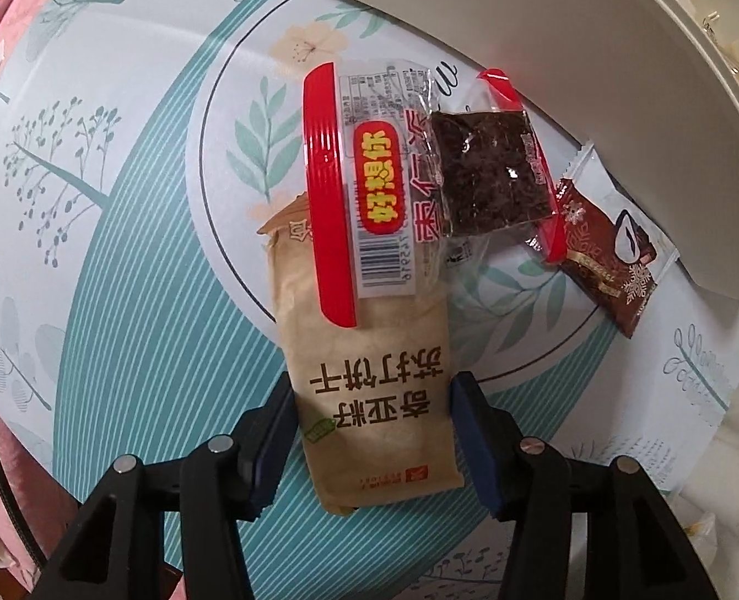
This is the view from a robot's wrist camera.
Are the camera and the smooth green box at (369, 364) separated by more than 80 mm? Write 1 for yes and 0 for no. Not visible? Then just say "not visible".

not visible

Find the patterned tablecloth. Give the pixel, then the depth in millimeters. Not visible? Then just say "not visible".

(125, 306), 98 mm

Estimate, in the real 3D scene, the distance from the brown sachet at (606, 261) to the surface at (186, 356). (in millimeters)
Not visible? Then just say "not visible".

153 mm

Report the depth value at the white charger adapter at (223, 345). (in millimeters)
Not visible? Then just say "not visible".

not visible

Does this frame include the brown cracker packet? Write 1 for yes and 0 for no.

1

